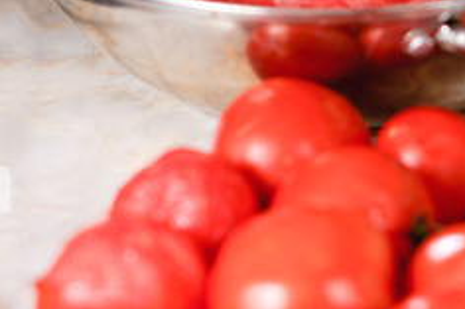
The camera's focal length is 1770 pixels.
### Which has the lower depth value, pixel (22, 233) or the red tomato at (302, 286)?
the red tomato at (302, 286)

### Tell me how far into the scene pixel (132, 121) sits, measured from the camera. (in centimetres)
95.5 centimetres

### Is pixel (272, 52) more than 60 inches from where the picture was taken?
nope

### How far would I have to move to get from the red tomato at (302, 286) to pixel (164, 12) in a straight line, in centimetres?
17.3 centimetres

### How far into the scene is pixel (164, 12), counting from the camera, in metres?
0.839 metres

